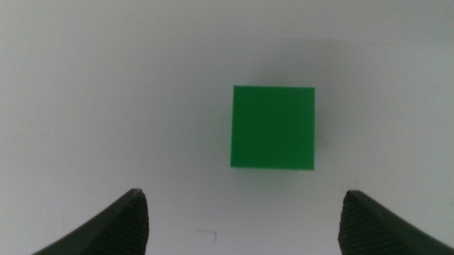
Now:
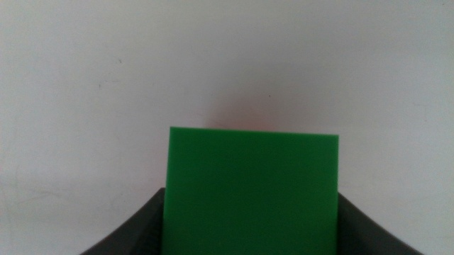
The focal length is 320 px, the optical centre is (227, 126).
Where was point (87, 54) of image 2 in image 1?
out of view
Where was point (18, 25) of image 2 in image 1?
out of view
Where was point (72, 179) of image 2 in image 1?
out of view
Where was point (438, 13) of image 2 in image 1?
out of view
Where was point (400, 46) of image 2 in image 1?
out of view
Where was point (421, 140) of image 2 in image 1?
out of view
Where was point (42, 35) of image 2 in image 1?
out of view
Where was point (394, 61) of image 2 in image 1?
out of view
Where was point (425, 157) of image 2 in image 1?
out of view
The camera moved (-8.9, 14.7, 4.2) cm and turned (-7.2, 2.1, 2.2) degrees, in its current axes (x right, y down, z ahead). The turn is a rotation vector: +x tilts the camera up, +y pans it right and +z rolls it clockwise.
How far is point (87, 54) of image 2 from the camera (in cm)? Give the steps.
In image 1: out of view, so can't triangulate
Estimated depth ≈ 19.9 cm
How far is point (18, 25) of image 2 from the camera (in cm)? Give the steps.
In image 1: out of view, so can't triangulate
Estimated depth ≈ 19.9 cm
